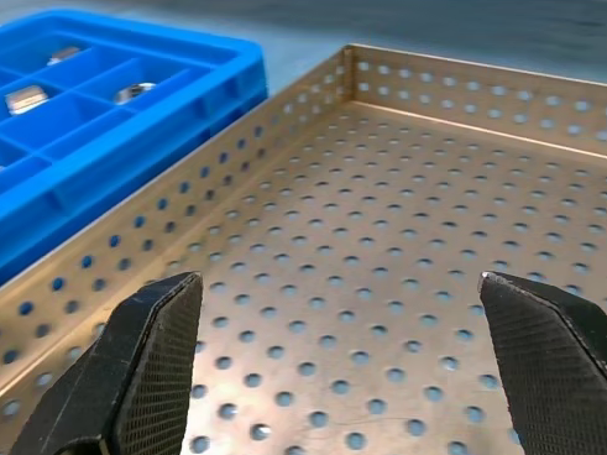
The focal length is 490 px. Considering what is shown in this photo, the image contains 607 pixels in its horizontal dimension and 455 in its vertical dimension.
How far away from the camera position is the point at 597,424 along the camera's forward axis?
0.066 meters

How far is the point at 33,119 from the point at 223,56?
125 millimetres

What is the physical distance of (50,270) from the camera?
0.194 m

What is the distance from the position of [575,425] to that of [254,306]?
158 mm

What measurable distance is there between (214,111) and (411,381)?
0.557 feet

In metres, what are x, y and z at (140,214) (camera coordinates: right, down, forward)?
(-0.076, -0.006, 0.224)

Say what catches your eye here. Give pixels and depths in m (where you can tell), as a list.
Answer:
- blue tray (79,126)
- steel tray (427,349): 0.194 m

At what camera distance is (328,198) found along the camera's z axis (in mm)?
271

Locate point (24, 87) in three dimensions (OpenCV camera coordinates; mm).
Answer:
(-197, -99, 334)

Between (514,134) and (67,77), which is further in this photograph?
(67,77)

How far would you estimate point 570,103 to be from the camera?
280 mm

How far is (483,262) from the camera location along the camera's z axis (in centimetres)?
22.6

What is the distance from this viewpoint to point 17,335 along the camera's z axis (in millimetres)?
189

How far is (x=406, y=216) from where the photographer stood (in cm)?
25.4

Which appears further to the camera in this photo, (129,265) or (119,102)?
(119,102)

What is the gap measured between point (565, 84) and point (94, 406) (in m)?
0.295

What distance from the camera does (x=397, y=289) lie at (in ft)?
0.713

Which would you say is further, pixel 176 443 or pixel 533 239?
pixel 533 239
